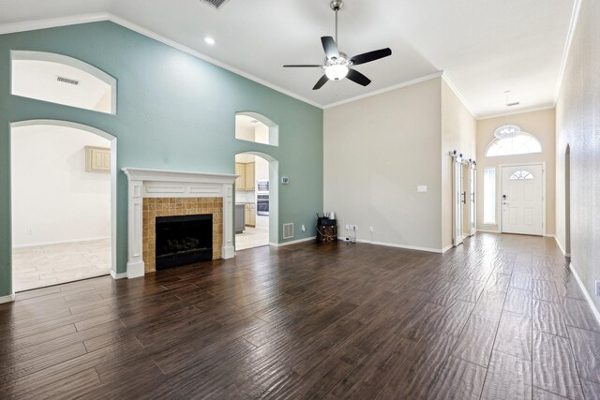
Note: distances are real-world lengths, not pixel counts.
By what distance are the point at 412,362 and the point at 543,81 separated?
272 inches

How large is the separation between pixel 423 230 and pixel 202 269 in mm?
4352

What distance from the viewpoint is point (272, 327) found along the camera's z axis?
7.54 ft

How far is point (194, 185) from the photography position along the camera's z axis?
4.41 metres

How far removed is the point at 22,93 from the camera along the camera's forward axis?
17.9 feet

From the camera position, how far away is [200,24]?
3727 millimetres

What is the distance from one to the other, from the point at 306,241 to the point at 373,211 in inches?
71.3

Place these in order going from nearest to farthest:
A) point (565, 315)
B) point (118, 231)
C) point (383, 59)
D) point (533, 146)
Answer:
1. point (565, 315)
2. point (118, 231)
3. point (383, 59)
4. point (533, 146)

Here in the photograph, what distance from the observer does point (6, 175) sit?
2.81 metres

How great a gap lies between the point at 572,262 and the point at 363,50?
15.4 ft

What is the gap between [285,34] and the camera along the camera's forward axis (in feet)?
12.9

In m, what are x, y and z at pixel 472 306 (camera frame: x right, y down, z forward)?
(1.81, 1.12, 2.72)

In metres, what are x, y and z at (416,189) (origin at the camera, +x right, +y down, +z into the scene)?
(2.48, -0.22, 5.50)

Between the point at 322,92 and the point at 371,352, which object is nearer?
the point at 371,352

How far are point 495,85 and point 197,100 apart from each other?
20.9 ft

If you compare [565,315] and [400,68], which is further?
[400,68]

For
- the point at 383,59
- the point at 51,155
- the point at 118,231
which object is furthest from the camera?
the point at 51,155

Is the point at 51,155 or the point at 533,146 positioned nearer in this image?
the point at 51,155

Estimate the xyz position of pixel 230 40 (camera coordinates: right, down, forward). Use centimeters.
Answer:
(-111, -253, 411)

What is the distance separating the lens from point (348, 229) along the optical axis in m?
6.66

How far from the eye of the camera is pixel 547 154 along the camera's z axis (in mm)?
7238

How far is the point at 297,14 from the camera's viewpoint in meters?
3.49

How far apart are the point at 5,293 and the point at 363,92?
6756 millimetres
